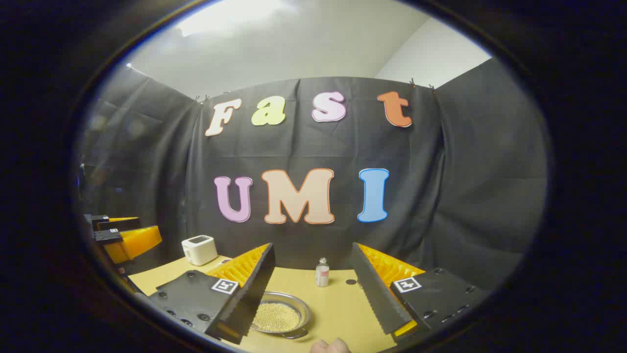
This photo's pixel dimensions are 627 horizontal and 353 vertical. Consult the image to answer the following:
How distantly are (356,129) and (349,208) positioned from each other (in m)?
0.496

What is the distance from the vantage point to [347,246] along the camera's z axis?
0.766 metres

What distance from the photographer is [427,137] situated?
0.774m

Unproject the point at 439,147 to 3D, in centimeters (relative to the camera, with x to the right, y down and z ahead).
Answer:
(81.9, -24.1, 76.5)

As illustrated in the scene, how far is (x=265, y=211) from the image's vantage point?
79.2cm

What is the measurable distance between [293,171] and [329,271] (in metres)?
0.669

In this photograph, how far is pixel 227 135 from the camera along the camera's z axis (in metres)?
0.859

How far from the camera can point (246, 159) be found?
82.6cm

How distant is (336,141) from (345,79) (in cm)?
59.1

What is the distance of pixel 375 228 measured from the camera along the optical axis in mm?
763

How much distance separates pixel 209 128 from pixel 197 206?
0.630 metres

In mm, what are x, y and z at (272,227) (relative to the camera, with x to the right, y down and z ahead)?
(-227, 285, 785)

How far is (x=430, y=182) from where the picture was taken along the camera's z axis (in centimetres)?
76.0

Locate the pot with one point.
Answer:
(280, 316)

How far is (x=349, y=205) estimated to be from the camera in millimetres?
779

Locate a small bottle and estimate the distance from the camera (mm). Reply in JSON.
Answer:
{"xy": [322, 271], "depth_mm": 585}
